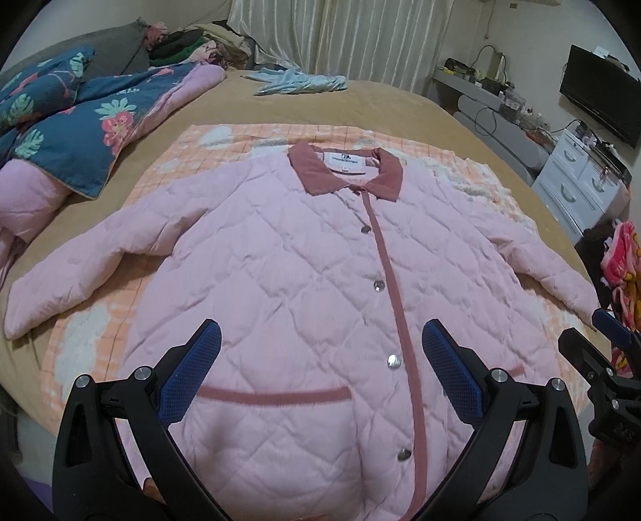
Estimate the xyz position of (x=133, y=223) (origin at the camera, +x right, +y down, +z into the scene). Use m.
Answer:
(-0.253, -0.044, 0.263)

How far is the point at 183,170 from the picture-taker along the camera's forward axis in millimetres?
456

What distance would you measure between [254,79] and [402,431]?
1522 mm

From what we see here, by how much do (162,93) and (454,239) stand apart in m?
0.953

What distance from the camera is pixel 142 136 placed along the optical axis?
56.0cm

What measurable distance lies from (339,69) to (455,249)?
8.559ft

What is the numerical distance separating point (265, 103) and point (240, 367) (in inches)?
35.63

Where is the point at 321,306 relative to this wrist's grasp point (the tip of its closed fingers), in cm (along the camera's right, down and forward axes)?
(0.2, 2.0, 12.8)

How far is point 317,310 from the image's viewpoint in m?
0.254

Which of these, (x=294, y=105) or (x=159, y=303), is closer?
(x=159, y=303)

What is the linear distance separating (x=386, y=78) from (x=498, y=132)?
1429 mm

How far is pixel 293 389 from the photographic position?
0.625 feet

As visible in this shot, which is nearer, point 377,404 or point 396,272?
point 377,404

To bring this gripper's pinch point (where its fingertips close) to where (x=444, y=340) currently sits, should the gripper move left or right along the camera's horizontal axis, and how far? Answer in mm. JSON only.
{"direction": "right", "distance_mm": 52}

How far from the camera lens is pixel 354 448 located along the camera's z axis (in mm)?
163

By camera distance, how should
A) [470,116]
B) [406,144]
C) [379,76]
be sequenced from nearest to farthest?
1. [406,144]
2. [470,116]
3. [379,76]

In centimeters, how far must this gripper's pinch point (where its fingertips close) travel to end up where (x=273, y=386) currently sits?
10.7

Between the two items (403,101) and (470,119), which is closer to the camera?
(403,101)

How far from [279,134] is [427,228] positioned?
44.8 cm

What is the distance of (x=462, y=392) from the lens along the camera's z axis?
67 millimetres

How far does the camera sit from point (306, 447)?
15.8cm

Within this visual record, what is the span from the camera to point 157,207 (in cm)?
30.0

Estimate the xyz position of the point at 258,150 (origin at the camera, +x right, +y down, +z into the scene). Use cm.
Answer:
(-14.3, -24.2, 52.5)

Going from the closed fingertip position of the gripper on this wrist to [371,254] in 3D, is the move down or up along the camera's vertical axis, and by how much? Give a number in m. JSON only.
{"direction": "up", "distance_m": 0.036}

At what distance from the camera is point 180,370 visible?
2.72 inches

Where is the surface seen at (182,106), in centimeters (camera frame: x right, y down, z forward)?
(-56.9, -61.7, 76.6)

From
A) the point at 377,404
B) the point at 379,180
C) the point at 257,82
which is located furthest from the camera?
the point at 257,82
